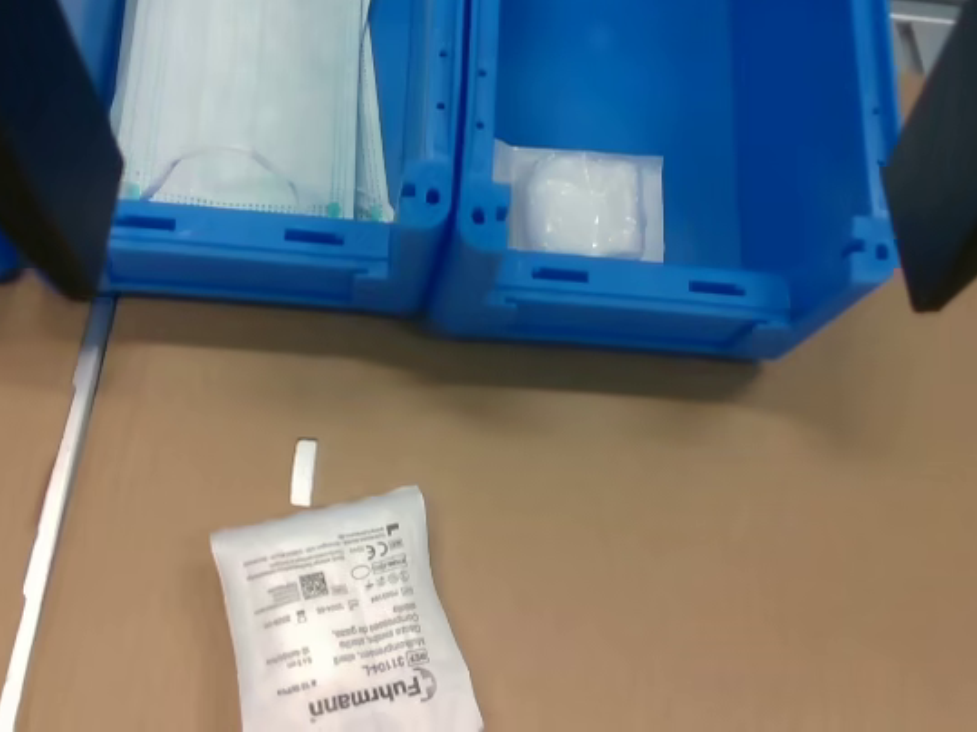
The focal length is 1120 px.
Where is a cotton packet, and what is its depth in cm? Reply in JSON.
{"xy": [345, 611], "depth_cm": 36.7}
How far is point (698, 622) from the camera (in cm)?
41.3
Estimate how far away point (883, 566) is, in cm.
43.6
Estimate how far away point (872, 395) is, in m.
0.475
